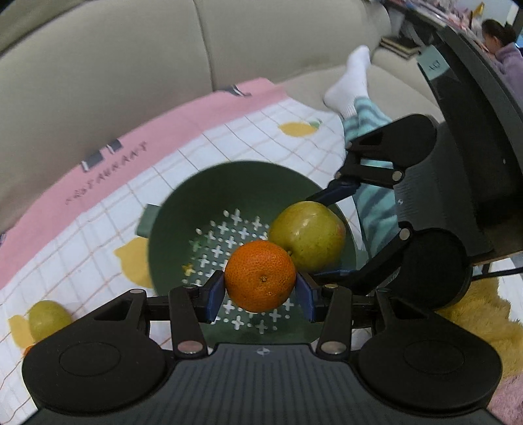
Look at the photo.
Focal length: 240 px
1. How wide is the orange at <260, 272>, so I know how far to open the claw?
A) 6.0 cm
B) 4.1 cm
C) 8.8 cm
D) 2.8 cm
B
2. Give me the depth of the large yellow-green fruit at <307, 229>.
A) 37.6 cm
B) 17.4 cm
B
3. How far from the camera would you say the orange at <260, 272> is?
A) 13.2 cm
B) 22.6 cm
A
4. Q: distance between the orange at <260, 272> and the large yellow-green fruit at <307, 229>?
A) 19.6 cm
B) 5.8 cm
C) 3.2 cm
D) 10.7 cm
B
